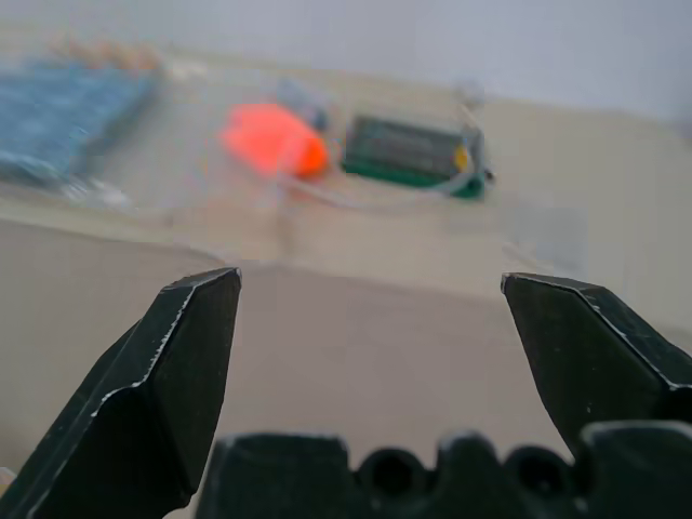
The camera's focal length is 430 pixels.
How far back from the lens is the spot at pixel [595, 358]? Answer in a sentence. It's roughly 6.9 centimetres from the lens.
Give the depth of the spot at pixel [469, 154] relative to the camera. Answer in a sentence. I'd estimate 51.2 centimetres.
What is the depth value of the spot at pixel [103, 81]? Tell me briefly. 53.2 centimetres or so.
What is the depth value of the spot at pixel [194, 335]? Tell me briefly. 7.0 centimetres.
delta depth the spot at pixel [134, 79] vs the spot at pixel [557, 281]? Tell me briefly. Just about 46.0 centimetres.
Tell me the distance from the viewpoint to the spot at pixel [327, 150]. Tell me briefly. 50.1 centimetres or so.
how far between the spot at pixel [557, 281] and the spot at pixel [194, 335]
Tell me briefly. Straight line: 6.9 centimetres.
